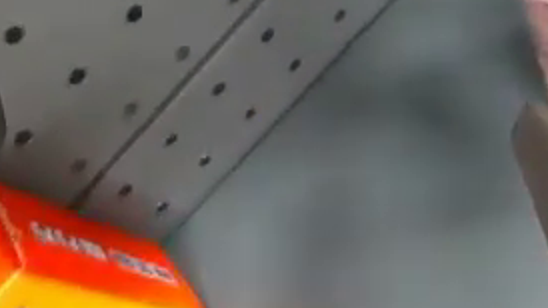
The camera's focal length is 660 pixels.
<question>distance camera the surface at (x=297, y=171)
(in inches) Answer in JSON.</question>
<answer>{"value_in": 9.9}</answer>
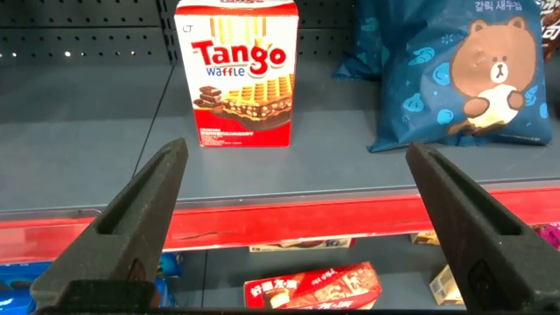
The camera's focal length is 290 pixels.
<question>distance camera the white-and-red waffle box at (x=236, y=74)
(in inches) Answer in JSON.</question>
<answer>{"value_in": 10.1}</answer>
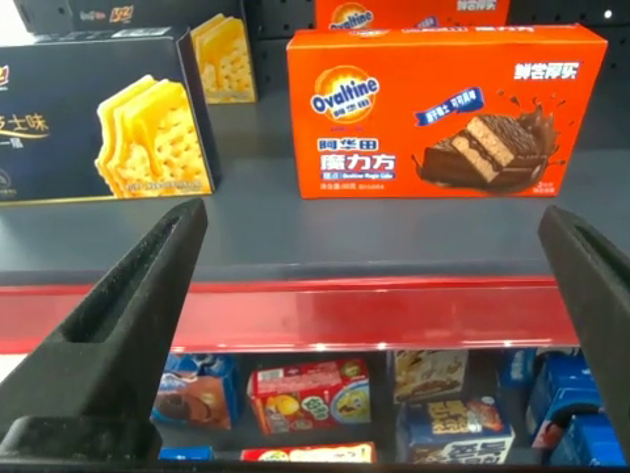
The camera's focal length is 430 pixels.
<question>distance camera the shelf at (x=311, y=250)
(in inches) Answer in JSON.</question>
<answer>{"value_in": 9.8}</answer>
